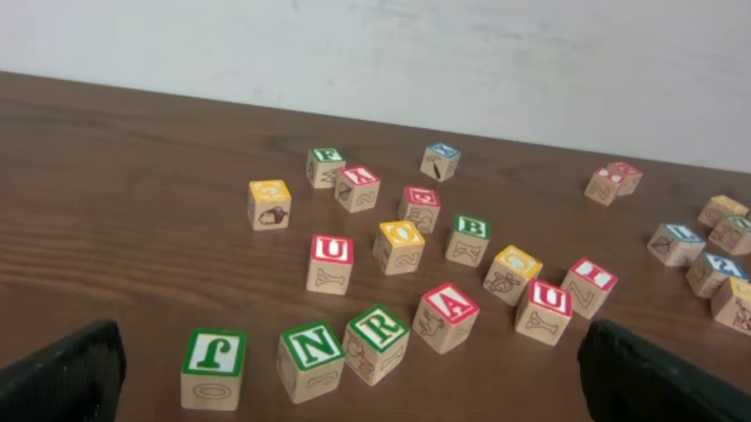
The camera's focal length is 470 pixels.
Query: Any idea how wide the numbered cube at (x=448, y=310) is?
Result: 0.040 meters
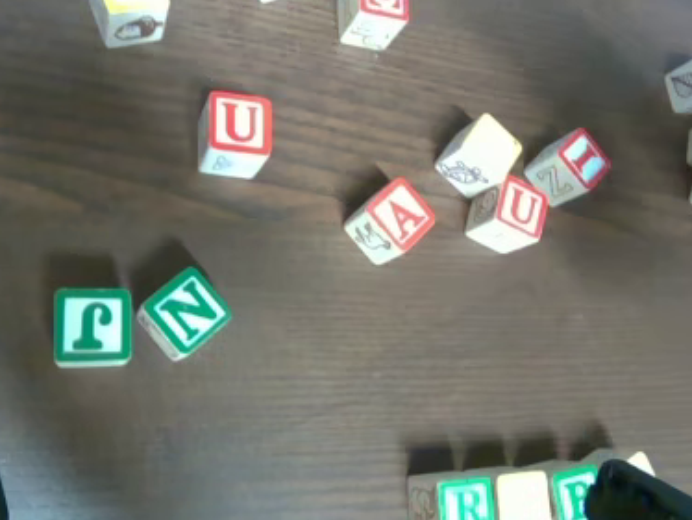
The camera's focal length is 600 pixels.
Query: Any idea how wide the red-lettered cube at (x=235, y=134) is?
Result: 0.036 meters
